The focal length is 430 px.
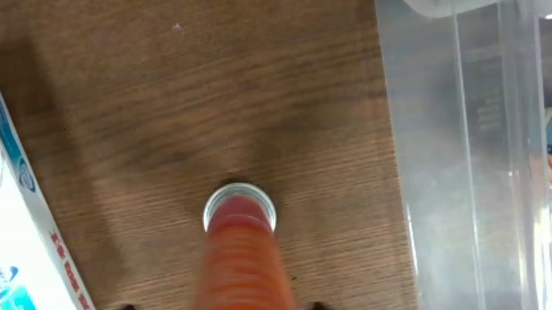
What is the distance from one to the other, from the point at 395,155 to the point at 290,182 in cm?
5.3

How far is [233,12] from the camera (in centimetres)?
19.8

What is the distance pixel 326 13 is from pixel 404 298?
14.9 cm

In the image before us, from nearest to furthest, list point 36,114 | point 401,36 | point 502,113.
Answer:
point 502,113 → point 36,114 → point 401,36

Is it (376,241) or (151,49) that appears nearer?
(151,49)

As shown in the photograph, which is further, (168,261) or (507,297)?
(168,261)

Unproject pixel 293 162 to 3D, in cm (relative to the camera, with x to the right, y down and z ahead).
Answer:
(0.8, 0.4, 21.1)

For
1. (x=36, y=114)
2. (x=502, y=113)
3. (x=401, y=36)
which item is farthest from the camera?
(x=401, y=36)

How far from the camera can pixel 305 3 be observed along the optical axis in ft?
0.66

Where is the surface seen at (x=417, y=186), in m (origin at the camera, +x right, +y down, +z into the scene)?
(0.070, 0.016, 0.223)

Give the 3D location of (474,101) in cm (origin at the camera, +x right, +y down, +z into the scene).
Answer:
(6.2, -1.7, 14.3)

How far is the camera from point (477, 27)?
5.38 inches

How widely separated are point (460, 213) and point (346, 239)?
6.9 cm

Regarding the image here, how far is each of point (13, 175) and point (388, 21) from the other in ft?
0.59

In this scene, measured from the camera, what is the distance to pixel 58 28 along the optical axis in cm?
18.6

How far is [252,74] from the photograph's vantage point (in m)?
0.20

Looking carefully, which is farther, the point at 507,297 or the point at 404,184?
the point at 404,184

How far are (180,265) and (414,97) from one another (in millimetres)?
141

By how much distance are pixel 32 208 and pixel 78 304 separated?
0.05 meters

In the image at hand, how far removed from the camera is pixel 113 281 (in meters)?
0.20

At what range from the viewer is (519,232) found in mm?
128

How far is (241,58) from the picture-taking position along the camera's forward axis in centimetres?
20.1

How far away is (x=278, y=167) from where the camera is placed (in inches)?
8.28
